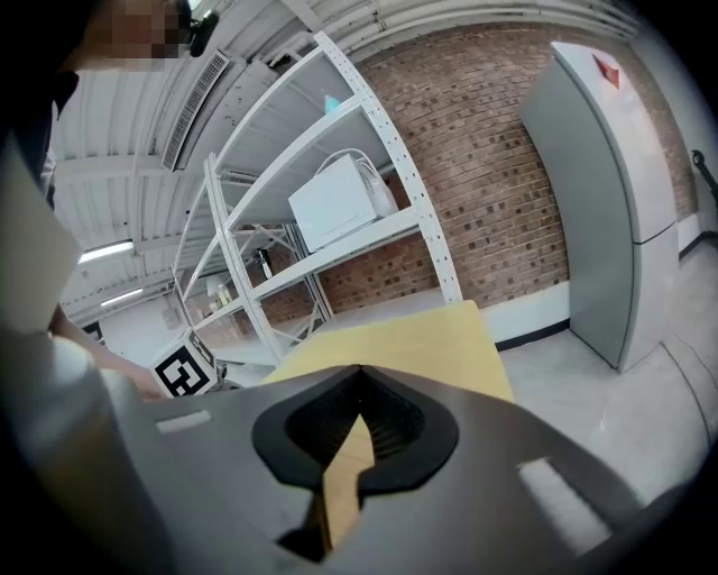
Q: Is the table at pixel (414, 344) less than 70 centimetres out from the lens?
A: Yes
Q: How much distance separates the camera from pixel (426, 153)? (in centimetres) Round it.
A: It's roughly 86 centimetres from the lens.
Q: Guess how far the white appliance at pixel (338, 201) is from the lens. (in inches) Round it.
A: Depth: 20 inches.
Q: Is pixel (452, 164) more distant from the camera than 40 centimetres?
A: Yes
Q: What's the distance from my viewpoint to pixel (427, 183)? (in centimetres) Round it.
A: Somewhere near 92 centimetres.
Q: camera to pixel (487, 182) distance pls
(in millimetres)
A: 786 millimetres, roughly.
